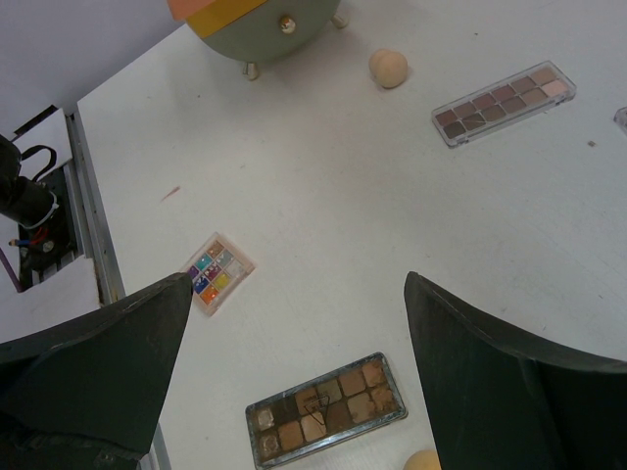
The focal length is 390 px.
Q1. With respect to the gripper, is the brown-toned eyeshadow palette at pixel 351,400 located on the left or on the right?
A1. right

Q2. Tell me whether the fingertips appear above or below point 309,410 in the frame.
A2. above

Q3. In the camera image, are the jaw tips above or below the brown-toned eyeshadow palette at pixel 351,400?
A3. above

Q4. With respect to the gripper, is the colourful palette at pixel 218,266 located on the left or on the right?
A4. left

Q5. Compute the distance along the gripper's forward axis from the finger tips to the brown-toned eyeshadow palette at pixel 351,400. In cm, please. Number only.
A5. 1.3

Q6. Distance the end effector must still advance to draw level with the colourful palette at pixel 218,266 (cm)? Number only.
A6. 16.4

